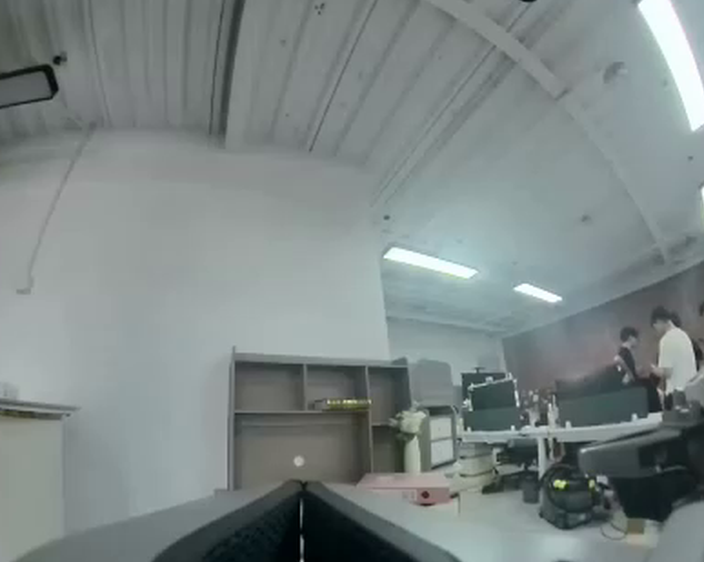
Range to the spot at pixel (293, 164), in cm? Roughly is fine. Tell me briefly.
The spot at pixel (293, 164) lies at roughly 190cm from the camera.
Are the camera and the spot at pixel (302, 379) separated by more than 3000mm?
No
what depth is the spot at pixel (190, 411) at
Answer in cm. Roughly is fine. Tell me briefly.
In this image, the depth of the spot at pixel (190, 411) is roughly 92cm.
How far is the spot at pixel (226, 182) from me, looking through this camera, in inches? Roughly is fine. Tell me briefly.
In camera coordinates, the spot at pixel (226, 182) has a depth of 62in.
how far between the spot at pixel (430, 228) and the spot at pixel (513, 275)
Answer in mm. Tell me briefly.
The Euclidean distance from the spot at pixel (430, 228) to the spot at pixel (513, 275) measures 1935mm.
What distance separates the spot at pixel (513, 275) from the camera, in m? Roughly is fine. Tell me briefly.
The spot at pixel (513, 275) lies at roughly 4.09m from the camera.
